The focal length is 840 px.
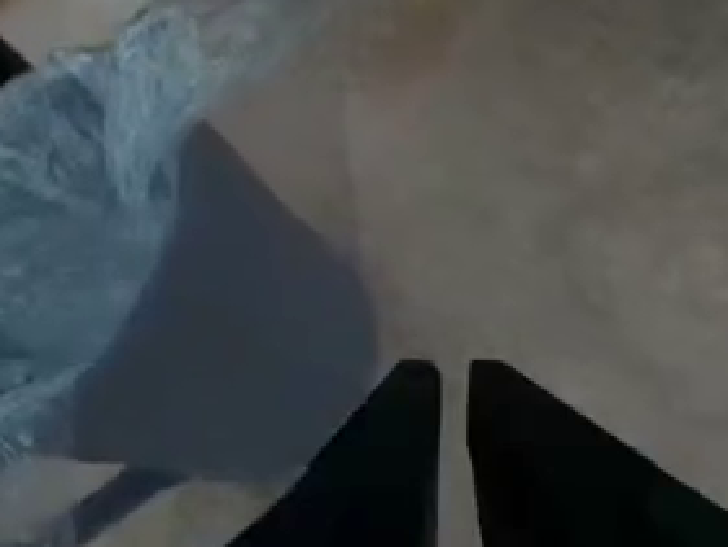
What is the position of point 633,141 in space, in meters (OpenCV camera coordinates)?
(0.074, -0.036, 0.228)

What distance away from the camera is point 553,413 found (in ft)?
0.291

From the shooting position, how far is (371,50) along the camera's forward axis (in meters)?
0.292

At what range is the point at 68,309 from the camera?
16.4 cm

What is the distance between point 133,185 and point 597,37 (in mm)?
149

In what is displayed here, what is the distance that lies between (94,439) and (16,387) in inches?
0.71

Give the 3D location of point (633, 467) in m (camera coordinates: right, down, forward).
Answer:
(0.024, 0.017, 0.075)

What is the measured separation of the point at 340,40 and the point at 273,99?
33mm

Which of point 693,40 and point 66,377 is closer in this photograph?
point 66,377

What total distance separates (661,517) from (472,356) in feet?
0.535

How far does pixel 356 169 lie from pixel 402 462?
8.15 inches

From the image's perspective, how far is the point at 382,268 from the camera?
0.255 m

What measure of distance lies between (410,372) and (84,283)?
90 millimetres

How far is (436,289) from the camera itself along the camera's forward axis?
243mm

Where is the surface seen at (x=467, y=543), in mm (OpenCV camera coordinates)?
(26, 67, 209)

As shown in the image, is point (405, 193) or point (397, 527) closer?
point (397, 527)

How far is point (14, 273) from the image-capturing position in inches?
6.59

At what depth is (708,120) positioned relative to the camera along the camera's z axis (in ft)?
0.719

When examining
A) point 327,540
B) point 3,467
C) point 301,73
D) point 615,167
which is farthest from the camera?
point 301,73

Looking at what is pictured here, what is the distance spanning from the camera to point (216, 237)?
17.4 cm

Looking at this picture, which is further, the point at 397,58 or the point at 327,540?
the point at 397,58

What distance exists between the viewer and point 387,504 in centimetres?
6.7

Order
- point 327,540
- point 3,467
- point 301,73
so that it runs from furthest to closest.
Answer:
point 301,73 → point 3,467 → point 327,540
